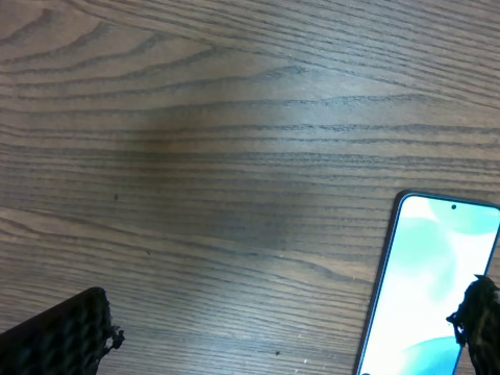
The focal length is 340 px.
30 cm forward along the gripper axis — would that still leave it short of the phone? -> No.
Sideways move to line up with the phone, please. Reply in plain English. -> Measured sideways from the fingers, the position of the phone is 11.2 cm right.
